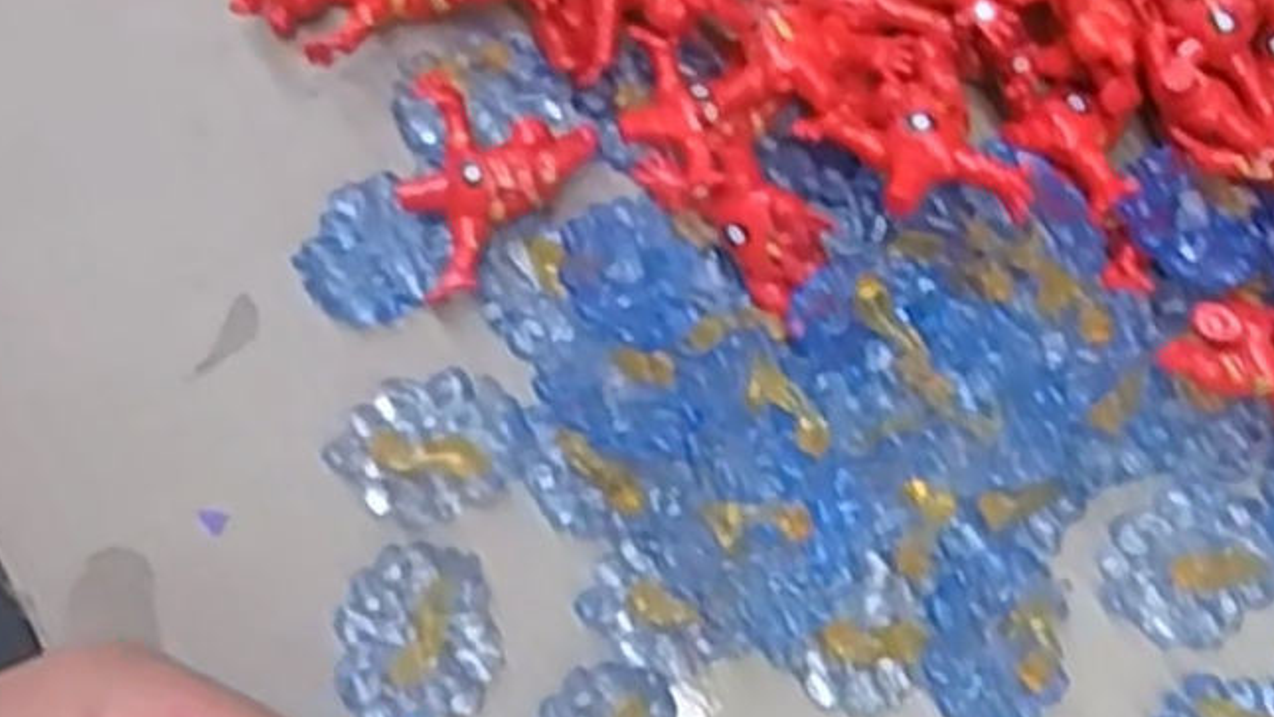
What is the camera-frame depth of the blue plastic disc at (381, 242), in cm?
32.9
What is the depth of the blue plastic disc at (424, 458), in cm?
31.2
